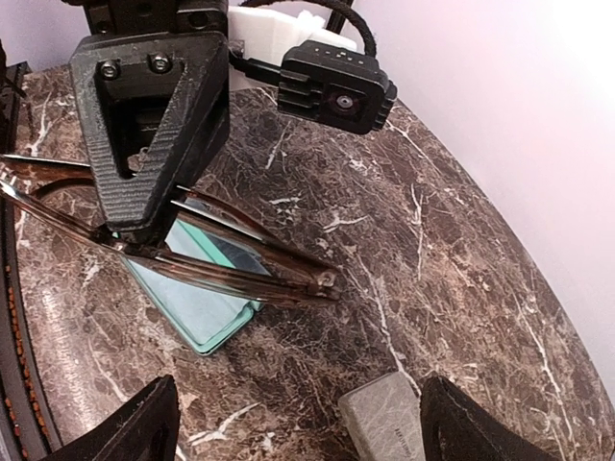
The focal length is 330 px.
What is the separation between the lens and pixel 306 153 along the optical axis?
1.505ft

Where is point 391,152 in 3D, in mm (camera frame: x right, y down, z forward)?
(155, -131, 522)

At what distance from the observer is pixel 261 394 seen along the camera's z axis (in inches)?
10.64

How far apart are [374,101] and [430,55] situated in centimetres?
58.4

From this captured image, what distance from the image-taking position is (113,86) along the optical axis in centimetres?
10.7

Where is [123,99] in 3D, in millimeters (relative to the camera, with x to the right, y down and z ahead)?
(-71, -54, 114)

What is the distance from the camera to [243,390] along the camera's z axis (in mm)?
268

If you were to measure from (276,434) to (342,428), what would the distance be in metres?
0.06

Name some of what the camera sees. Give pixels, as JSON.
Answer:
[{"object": "reddish-brown sunglasses", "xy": [240, 273]}]

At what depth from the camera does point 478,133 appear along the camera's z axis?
0.55m

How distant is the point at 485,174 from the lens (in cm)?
56.3

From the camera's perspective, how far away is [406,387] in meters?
0.28

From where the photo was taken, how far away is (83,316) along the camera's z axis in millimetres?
256

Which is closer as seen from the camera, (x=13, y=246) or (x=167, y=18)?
(x=167, y=18)

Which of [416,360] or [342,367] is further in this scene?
[416,360]

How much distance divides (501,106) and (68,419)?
74.3 cm

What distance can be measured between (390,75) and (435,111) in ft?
0.48

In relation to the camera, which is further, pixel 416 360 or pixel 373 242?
pixel 373 242
